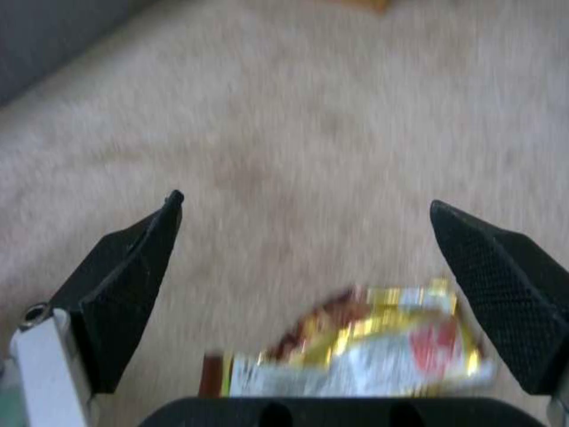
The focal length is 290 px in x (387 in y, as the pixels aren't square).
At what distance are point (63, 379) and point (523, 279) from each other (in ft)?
0.363

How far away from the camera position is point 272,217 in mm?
296

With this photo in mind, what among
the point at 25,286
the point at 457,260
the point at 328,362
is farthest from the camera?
the point at 25,286

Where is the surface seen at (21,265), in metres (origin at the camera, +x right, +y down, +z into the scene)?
(-0.264, 0.039, 0.285)

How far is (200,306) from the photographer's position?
0.828 feet

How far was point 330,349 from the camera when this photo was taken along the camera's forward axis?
0.692ft

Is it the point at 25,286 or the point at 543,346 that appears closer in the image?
the point at 543,346

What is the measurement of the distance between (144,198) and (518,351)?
0.331m

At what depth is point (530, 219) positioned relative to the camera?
0.279 m

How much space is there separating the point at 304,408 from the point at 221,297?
21.8cm

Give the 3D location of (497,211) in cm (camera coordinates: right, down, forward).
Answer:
(20.8, -0.2, 28.5)

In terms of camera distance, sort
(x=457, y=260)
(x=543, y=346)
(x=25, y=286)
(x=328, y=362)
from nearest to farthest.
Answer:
1. (x=543, y=346)
2. (x=457, y=260)
3. (x=328, y=362)
4. (x=25, y=286)

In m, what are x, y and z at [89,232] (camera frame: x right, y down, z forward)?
(-0.208, 0.014, 0.303)

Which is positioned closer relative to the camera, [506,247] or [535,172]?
[506,247]

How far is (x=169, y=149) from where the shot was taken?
1.183ft

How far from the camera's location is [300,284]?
0.842ft

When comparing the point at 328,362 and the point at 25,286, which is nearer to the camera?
the point at 328,362

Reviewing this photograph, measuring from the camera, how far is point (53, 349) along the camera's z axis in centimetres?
6.3

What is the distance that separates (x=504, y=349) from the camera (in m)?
0.083

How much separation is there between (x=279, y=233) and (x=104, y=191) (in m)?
0.210

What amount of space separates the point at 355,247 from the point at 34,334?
240 mm

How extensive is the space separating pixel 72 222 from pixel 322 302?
0.902 feet

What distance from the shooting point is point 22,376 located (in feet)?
0.198
